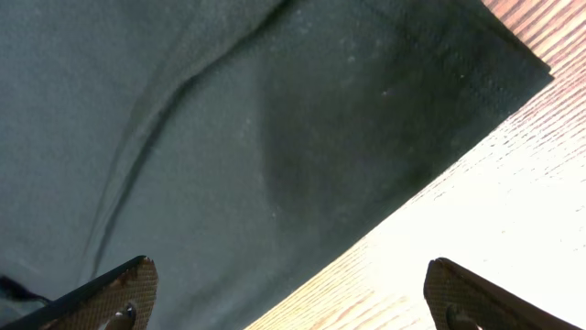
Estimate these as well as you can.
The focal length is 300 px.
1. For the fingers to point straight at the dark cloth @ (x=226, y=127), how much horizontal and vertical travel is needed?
0.037 metres to the left, 0.019 metres up
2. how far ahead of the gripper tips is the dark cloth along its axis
approximately 0.092 metres
